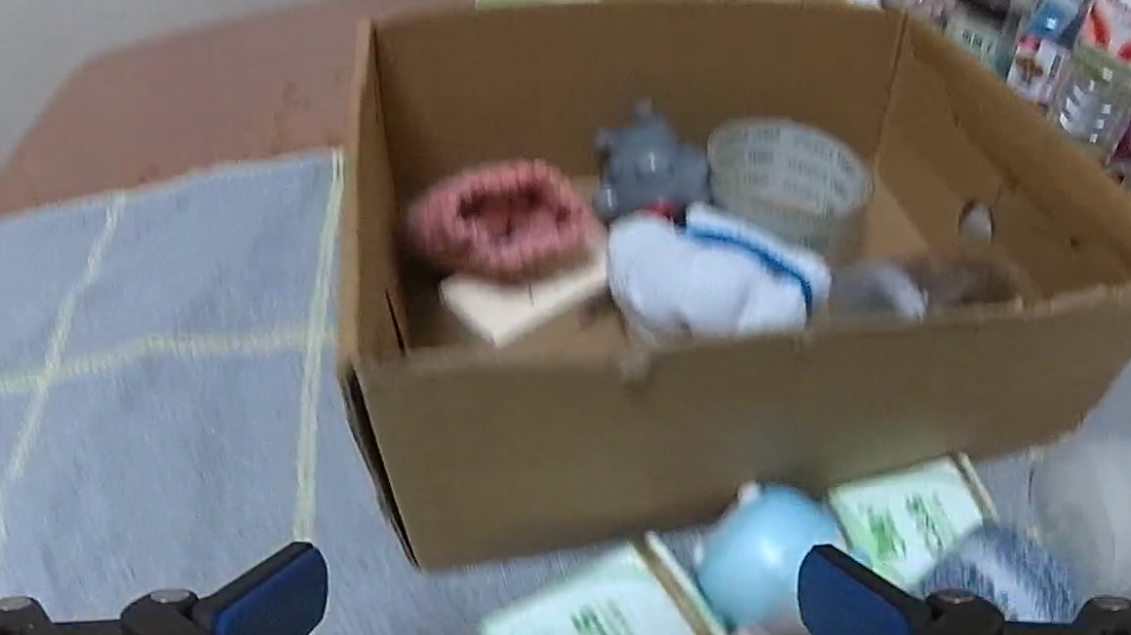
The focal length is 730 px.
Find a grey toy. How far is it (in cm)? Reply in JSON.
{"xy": [650, 168], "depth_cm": 31.0}
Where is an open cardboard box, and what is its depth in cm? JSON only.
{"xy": [670, 406], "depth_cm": 17.8}
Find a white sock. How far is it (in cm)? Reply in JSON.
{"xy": [714, 280], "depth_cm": 27.2}
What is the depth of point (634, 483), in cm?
20.6
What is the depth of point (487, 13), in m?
0.299
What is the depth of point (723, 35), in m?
0.327
